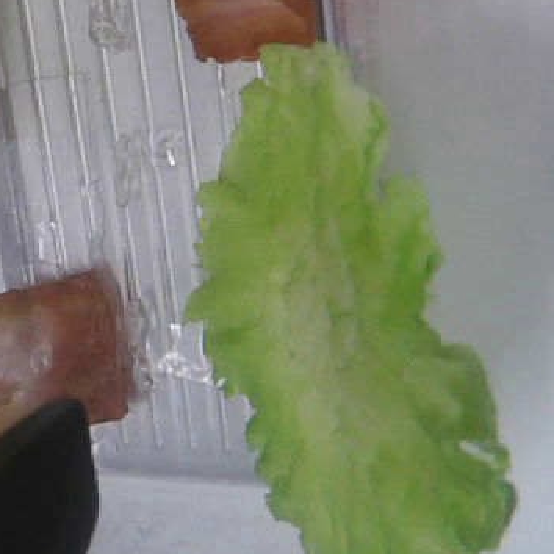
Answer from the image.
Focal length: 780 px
Query: how far is the lettuce at 374,432 away from the gripper tips
(in centimeters) Just the number.
Result: 2
